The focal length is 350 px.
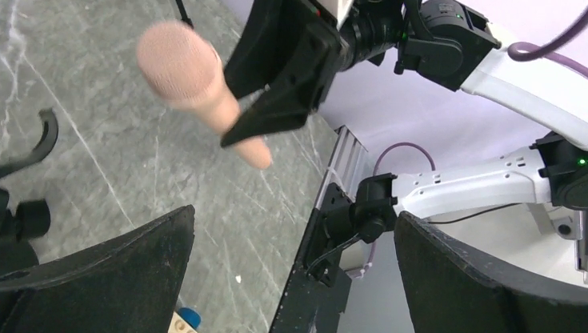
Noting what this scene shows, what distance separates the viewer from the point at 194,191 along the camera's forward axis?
451 millimetres

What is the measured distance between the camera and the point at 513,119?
679mm

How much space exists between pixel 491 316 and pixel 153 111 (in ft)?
1.50

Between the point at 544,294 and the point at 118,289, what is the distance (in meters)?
0.10

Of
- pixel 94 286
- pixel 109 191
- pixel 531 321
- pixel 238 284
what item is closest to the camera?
pixel 531 321

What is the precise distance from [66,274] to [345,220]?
0.51m

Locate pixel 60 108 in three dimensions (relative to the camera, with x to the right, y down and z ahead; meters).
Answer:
(-0.248, -0.061, 0.374)

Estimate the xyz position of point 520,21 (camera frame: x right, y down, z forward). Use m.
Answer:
(0.383, -0.245, 0.569)

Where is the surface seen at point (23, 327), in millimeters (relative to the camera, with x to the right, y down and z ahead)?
(-48, 28, 61)

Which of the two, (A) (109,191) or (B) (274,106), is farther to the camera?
(A) (109,191)

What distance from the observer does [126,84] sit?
445mm

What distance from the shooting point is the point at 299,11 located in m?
0.27

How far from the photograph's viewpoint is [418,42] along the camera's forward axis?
0.30 m

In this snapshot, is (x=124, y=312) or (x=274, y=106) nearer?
(x=124, y=312)

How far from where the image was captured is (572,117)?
0.34m

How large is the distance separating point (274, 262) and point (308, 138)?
0.913 feet

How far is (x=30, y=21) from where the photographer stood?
390mm

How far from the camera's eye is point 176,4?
570 millimetres

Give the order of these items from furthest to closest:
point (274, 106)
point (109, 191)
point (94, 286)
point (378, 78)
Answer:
point (378, 78) → point (109, 191) → point (274, 106) → point (94, 286)

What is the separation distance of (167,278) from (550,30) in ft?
2.30

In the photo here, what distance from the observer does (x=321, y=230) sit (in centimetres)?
58.3

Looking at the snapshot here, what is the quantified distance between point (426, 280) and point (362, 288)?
54.7cm

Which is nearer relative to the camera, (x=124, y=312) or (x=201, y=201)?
(x=124, y=312)
